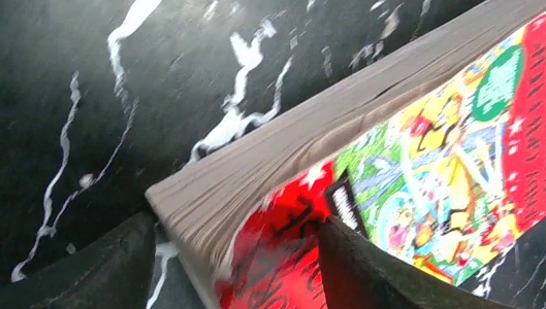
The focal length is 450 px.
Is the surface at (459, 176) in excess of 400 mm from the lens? No
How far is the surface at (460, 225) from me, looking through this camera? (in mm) 203 mm
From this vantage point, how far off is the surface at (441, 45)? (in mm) 175 mm
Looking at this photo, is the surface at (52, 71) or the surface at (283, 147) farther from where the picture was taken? The surface at (283, 147)
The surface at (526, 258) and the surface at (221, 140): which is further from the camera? The surface at (526, 258)
